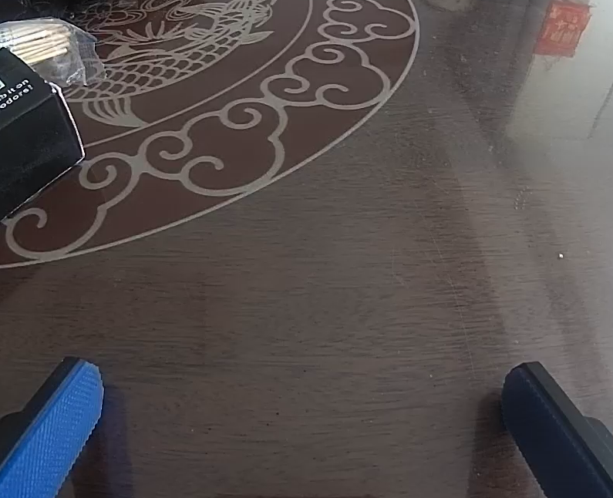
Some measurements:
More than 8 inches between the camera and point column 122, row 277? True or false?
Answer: false
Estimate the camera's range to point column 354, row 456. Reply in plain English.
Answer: 4.4 inches from the camera.
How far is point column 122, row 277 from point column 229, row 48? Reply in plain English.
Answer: Looks like 5.0 inches.
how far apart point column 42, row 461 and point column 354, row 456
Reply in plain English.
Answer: Looks like 2.9 inches.
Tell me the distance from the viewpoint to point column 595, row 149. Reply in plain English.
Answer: 7.0 inches from the camera.
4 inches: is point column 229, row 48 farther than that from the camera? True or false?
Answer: true
